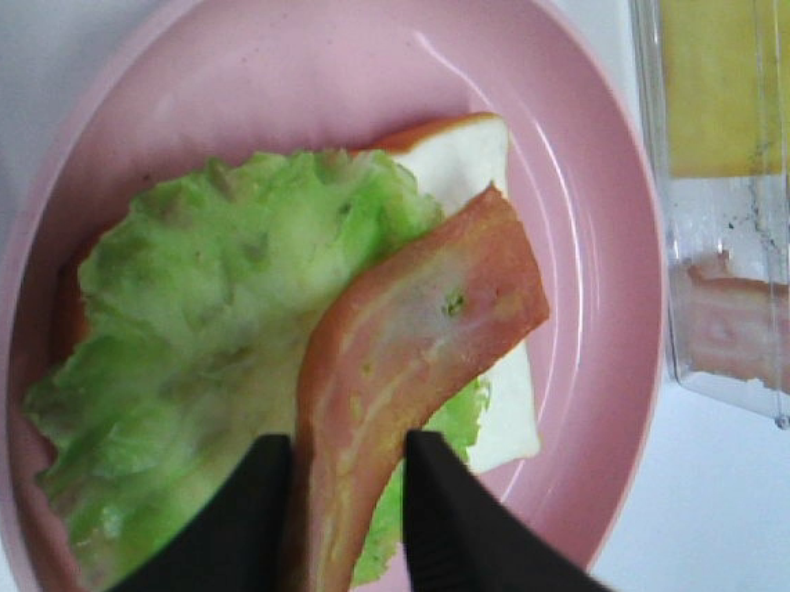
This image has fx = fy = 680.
How much does the wrist need to advance for the fingertips to be even with the plate at (228, 79)? Along the tool axis, the plate at (228, 79) sits beyond the tool tip by 67mm.
Is the closest approach of the TCP's axis to the plate at (228, 79) within 38mm? (Y/N) N.
Is the ham strip at (425, 318) right of the gripper or left of it? To center on the ham strip at (425, 318), the arm must translate right.
From the gripper's perspective, how far above or below its aim is the ham strip at (425, 318)? Viewed through the wrist-mounted camera, the ham strip at (425, 318) is displaced vertically from the gripper's boresight by 13mm up.
